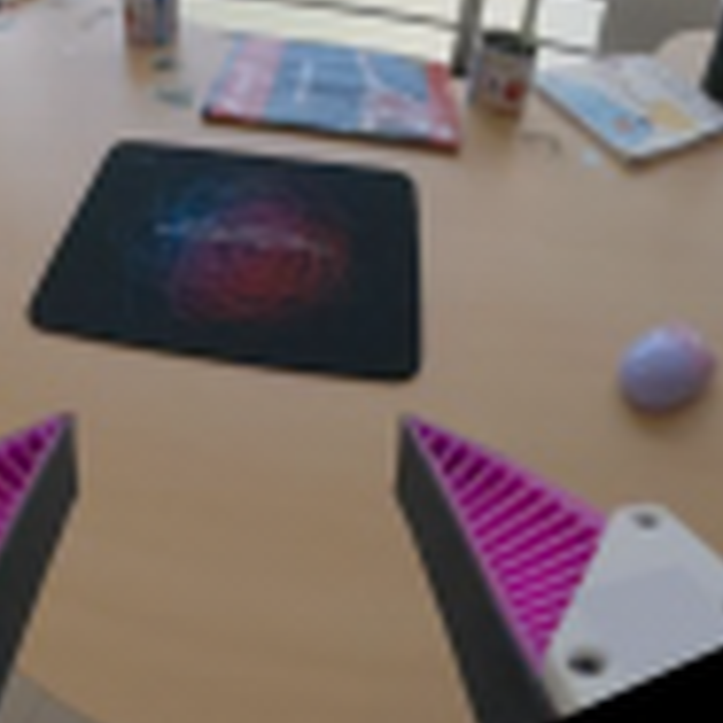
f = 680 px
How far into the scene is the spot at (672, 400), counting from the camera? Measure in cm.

49cm from the camera.

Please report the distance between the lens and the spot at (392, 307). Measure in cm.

Depth: 54cm.

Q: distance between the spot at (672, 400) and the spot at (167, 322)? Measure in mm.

Straight line: 393mm.

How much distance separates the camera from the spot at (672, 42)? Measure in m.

Its depth is about 1.00m.

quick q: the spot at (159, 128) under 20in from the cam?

No

